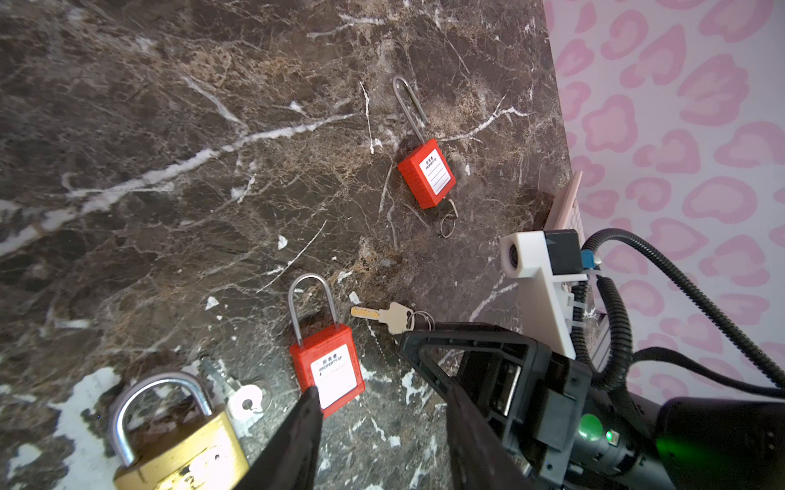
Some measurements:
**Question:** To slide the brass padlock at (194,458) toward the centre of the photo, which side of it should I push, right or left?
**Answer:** left

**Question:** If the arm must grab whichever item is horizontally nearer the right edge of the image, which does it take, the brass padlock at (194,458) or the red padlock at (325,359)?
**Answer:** the red padlock

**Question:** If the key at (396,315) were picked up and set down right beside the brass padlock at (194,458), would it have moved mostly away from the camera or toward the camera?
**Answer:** toward the camera

